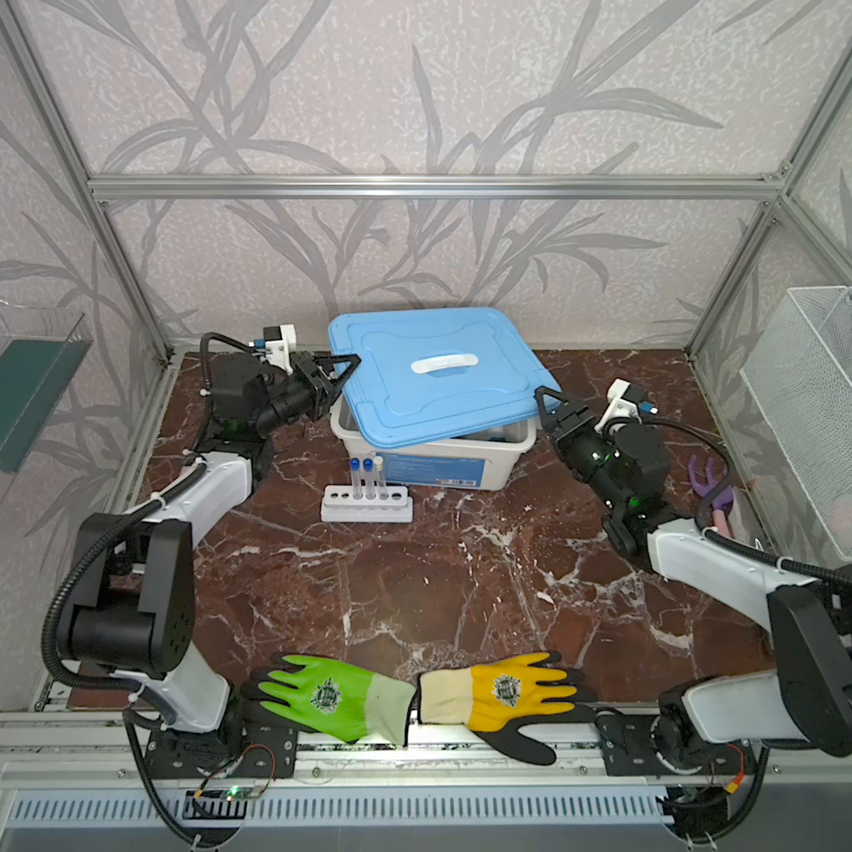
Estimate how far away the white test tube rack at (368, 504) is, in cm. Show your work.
Actual size ≈ 16.3 cm
Edges: (321, 504), (415, 504)
Size in the image = 415 - 321 = 94 px
Focal length ≈ 560 px
Depth = focal length × actual size / size in the image = 560 × 16.3 / 94 = 97.1 cm
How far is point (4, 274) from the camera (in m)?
0.812
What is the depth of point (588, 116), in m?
0.906
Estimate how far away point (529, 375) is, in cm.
90.4
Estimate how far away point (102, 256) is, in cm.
105.5
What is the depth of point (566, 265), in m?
1.137
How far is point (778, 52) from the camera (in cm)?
83.3
